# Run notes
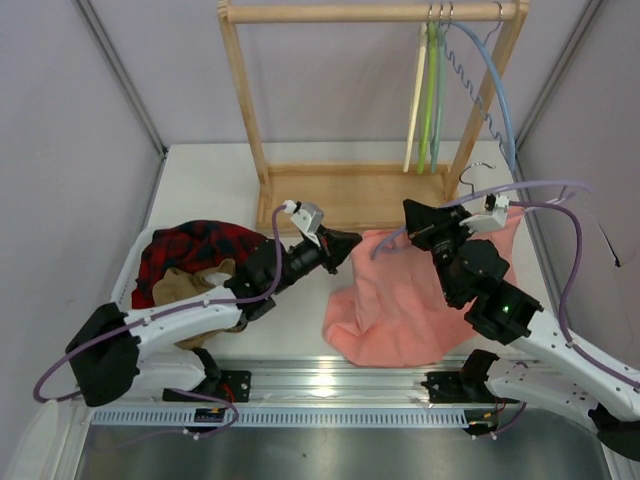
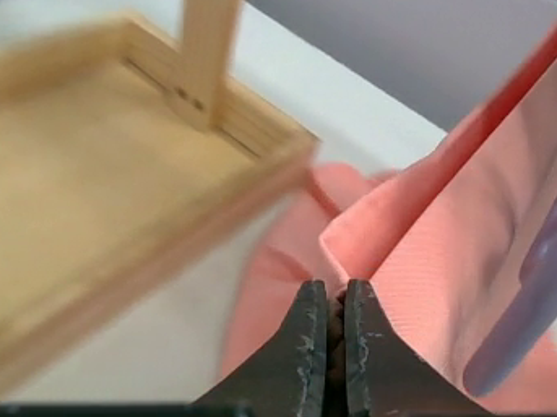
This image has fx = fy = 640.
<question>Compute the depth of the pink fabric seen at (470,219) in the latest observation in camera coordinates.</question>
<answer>173 millimetres</answer>
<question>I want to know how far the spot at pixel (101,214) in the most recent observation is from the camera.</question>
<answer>496 millimetres</answer>
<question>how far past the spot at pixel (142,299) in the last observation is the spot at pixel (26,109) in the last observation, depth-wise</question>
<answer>119 millimetres</answer>
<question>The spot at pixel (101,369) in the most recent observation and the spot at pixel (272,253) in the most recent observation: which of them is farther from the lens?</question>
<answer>the spot at pixel (272,253) in the most recent observation</answer>
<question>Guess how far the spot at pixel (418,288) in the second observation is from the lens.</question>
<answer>160 millimetres</answer>
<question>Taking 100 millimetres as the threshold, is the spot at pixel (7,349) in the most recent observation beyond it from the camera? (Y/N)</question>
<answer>Y</answer>
